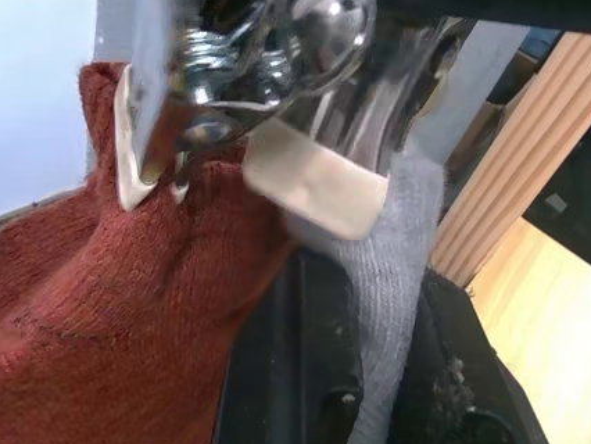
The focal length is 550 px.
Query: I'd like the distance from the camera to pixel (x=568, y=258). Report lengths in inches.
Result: 17.5
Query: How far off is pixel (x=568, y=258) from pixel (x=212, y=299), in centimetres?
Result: 42.9
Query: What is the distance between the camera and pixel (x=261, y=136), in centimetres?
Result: 6.5
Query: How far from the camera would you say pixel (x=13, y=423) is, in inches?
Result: 3.6
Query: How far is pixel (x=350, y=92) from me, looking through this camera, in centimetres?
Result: 6.4
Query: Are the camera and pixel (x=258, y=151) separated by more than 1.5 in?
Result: Yes
